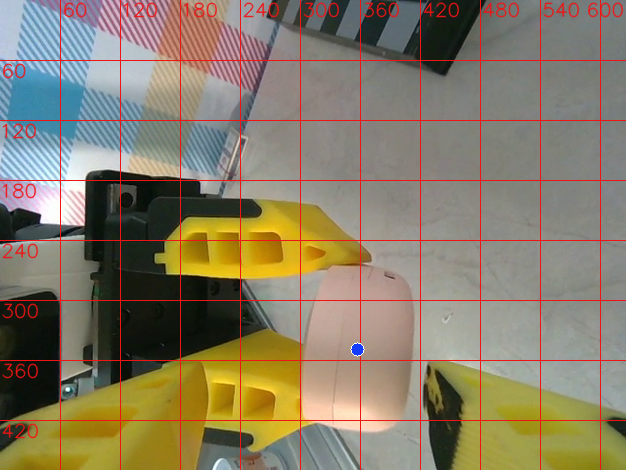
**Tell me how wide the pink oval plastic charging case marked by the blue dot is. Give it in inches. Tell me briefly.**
Approximately 1.1 inches.

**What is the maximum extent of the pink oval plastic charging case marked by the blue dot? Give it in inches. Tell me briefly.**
1.8 inches or so.

